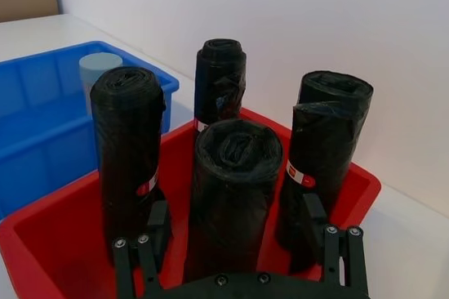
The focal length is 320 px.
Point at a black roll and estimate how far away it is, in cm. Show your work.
Location: (237, 151)
Edge pixels: (191, 198), (270, 205)
Size in pixels = √((270 - 191)² + (205 - 198)²) = 79 px
Real size ≈ 3.7 cm
Distance from the camera = focal length × real size / size in pixels = 320 × 3.7 / 79 = 15.0 cm
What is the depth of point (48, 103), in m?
0.436
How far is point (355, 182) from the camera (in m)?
0.283
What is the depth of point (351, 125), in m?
0.205
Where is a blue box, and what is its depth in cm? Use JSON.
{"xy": [32, 140], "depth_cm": 27.4}
